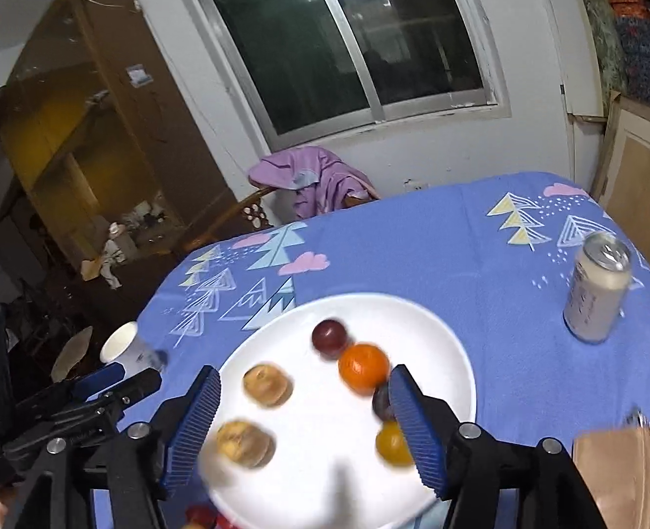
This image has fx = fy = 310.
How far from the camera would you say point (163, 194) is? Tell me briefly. Depth: 110.3 cm.
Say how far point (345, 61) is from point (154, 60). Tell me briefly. 87.7 cm
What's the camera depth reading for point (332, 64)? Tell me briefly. About 118.6 cm.
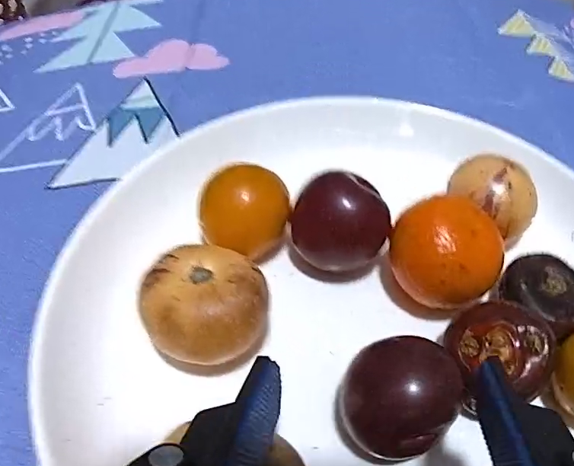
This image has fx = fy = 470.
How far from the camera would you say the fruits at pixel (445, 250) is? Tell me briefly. Depth: 16.2 cm.
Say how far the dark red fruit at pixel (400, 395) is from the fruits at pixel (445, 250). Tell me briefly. 6.1 cm
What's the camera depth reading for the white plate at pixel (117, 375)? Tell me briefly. About 16.0 cm.
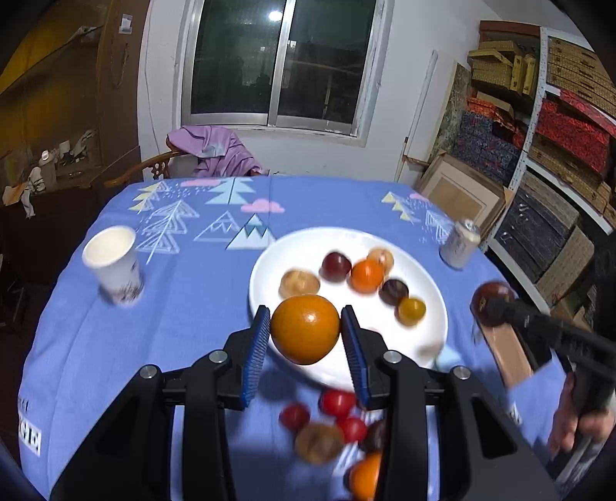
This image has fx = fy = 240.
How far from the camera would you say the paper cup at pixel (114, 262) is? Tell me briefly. Depth: 19.2 cm.
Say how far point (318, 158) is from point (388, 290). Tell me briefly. 124.3 cm
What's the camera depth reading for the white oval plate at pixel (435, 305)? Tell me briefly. About 28.8 cm.
